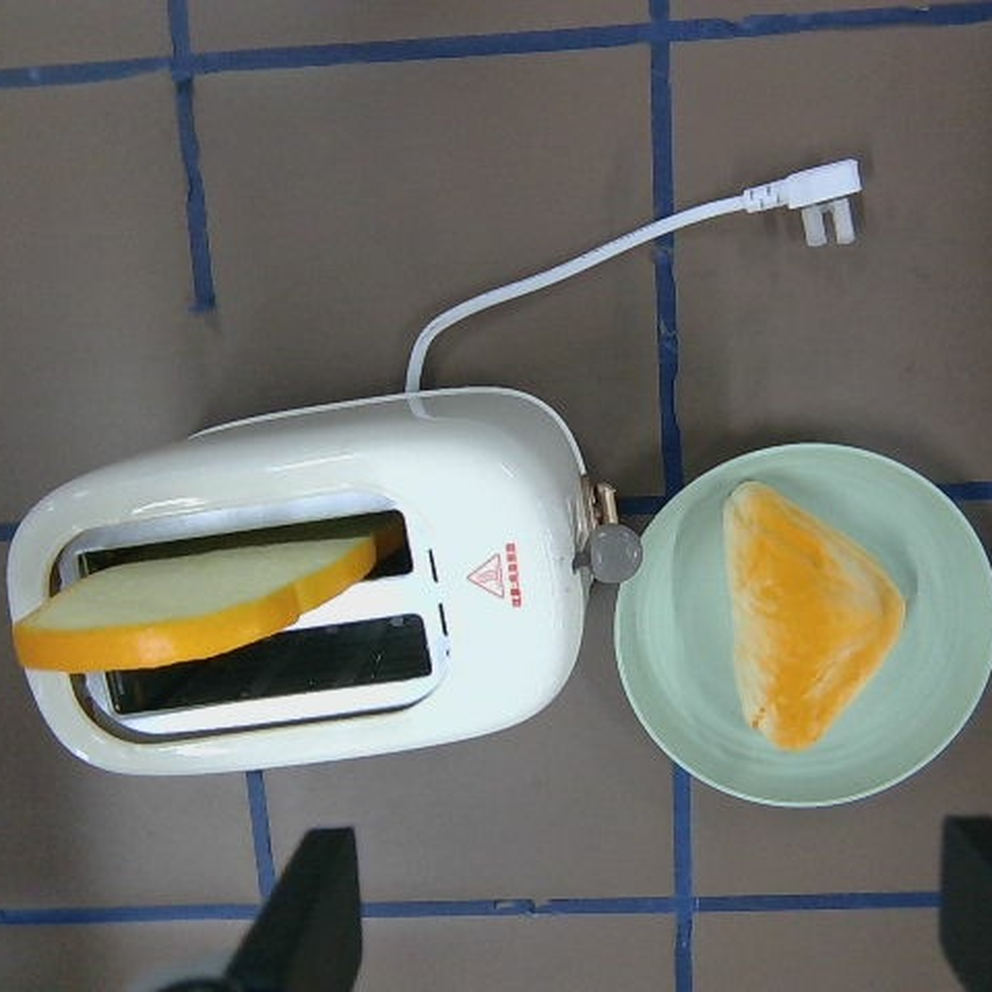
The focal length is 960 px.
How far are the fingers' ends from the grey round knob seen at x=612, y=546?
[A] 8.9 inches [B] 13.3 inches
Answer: [A] 8.9 inches
